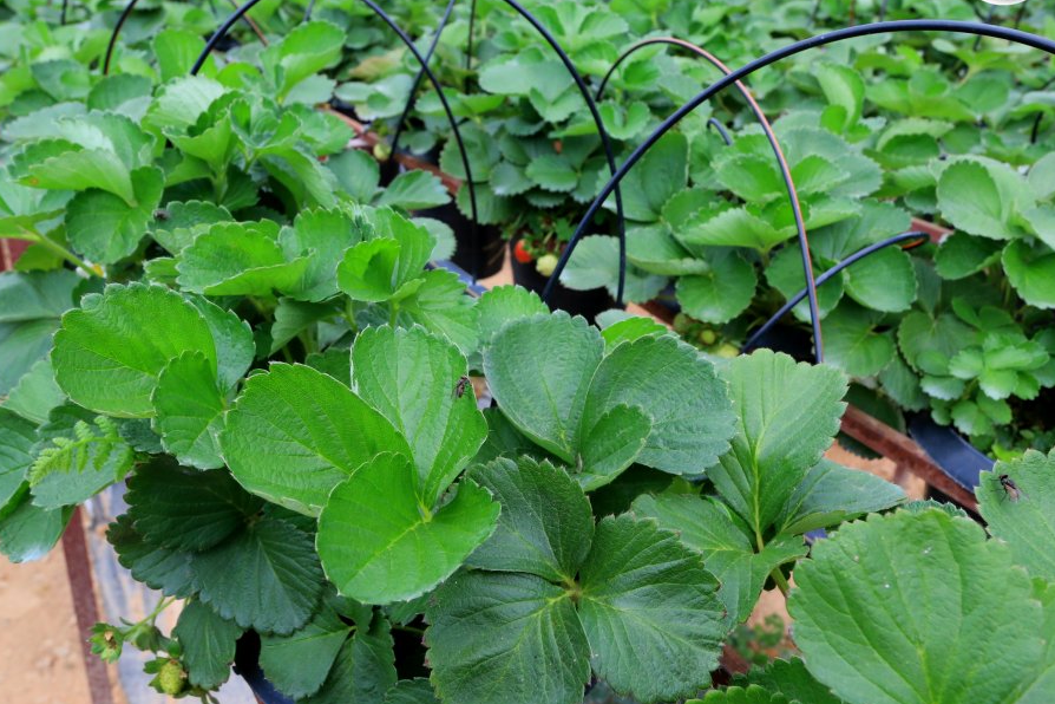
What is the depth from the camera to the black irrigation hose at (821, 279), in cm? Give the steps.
Opposite edges: (741, 352), (930, 236)
Real span across the line of sight ≈ 21.3 cm
Span in the image = √((930 − 741)² + (352 − 236)²) = 222 px
Focal length ≈ 810 px
Depth = focal length × real span / span in the image = 810 × 21.3 / 222 = 77.7 cm
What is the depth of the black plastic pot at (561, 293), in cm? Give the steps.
Opposite edges: (509, 245), (614, 307)
Real span across the line of sight ≈ 18.5 cm
Span in the image = √((614 − 509)² + (307 − 245)²) = 122 px
Depth = focal length × real span / span in the image = 810 × 18.5 / 122 = 122.8 cm
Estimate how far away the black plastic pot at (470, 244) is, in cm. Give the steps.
Opposite edges: (445, 204), (497, 273)
Real span across the line of sight ≈ 16.0 cm
Span in the image = √((497 − 445)² + (273 − 204)²) = 86 px
Depth = focal length × real span / span in the image = 810 × 16.0 / 86 = 150.7 cm
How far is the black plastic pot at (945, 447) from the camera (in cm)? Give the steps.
Opposite edges: (907, 417), (981, 475)
Real span across the line of sight ≈ 10.4 cm
Span in the image = √((981 − 907)² + (475 − 417)²) = 94 px
Depth = focal length × real span / span in the image = 810 × 10.4 / 94 = 89.6 cm
